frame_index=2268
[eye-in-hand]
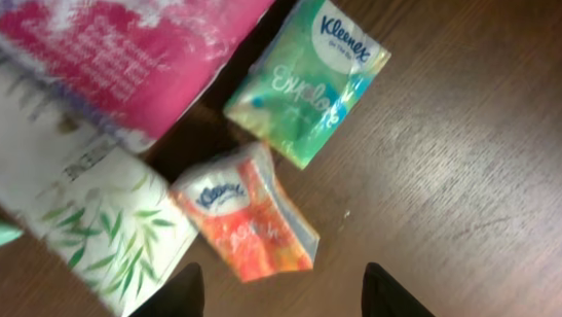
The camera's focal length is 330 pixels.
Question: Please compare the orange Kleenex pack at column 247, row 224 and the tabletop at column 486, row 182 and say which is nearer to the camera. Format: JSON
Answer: {"value": "orange Kleenex pack"}

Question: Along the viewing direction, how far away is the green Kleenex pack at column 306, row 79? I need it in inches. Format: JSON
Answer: {"value_in": 6.1}

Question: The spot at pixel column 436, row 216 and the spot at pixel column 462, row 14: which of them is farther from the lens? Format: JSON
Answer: {"value": "spot at pixel column 436, row 216"}

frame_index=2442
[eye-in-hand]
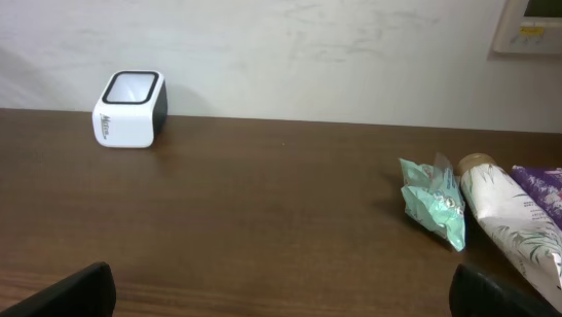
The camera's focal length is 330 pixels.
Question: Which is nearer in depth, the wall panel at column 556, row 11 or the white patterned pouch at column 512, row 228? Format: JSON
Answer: {"value": "white patterned pouch"}

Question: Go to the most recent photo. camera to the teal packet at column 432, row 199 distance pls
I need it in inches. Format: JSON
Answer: {"value_in": 13.8}

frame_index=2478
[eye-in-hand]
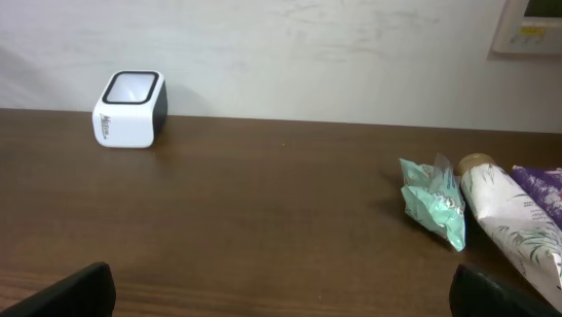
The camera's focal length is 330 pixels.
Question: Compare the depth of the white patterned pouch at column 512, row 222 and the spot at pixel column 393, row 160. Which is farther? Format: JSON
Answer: {"value": "spot at pixel column 393, row 160"}

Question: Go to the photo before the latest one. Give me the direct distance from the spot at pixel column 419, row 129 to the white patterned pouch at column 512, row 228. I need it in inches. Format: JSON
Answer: {"value_in": 12.5}

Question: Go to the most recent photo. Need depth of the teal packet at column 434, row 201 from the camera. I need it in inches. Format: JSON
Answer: {"value_in": 13.8}

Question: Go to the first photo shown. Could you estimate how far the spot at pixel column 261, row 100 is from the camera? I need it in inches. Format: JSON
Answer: {"value_in": 6.2}

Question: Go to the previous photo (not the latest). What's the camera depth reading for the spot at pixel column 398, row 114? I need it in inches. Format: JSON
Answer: {"value_in": 24.3}

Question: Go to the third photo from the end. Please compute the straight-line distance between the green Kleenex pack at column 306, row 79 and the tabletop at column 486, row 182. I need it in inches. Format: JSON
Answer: {"value_in": 6.5}

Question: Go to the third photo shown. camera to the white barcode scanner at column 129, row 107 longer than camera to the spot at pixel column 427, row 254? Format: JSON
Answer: {"value": true}

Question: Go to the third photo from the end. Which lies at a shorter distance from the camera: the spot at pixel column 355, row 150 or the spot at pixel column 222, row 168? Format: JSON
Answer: {"value": "spot at pixel column 222, row 168"}

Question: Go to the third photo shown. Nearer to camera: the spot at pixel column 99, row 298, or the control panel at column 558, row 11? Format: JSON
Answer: {"value": "spot at pixel column 99, row 298"}

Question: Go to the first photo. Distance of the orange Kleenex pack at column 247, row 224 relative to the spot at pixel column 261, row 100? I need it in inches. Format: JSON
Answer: {"value_in": 2.6}

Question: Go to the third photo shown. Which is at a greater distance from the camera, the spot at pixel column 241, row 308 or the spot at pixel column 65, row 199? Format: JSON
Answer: {"value": "spot at pixel column 65, row 199"}

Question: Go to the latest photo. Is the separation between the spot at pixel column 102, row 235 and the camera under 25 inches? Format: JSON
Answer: {"value": true}

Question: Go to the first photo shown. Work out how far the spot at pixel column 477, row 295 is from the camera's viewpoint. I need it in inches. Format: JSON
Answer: {"value_in": 10.6}

